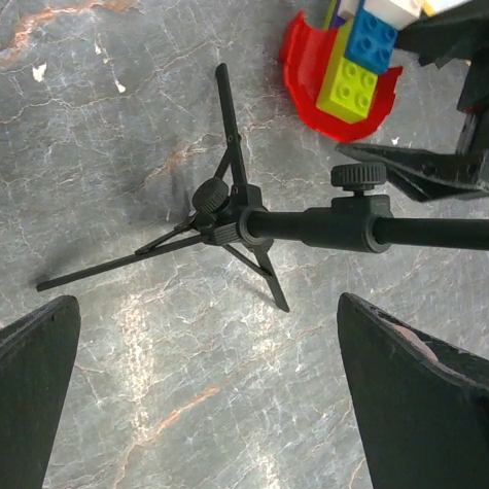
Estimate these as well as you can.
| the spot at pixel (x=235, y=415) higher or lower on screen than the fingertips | lower |
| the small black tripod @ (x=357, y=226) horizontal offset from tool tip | 60mm to the right |
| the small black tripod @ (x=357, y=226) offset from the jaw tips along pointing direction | 37mm |
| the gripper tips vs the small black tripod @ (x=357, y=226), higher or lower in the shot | lower |
